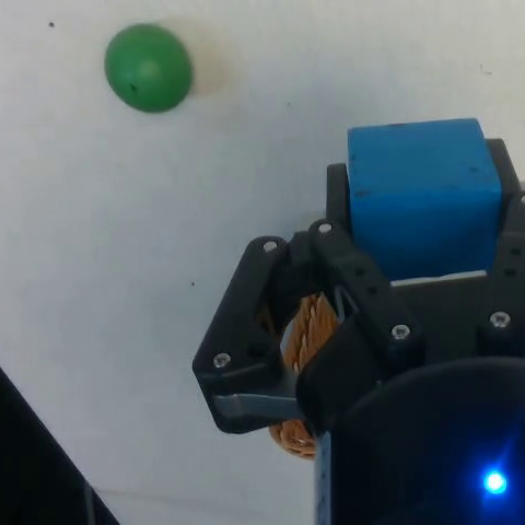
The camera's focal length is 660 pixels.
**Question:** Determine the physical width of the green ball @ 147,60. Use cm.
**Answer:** 4.2

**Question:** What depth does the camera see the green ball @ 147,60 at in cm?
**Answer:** 32.6

